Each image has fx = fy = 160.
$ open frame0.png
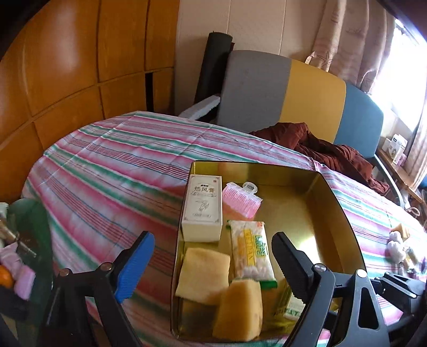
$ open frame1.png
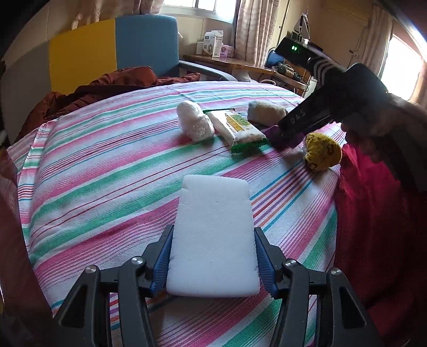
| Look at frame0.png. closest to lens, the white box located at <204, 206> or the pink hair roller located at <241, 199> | the white box |
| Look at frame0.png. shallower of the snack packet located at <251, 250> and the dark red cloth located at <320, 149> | the snack packet |
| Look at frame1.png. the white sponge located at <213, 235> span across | 2.1 in |
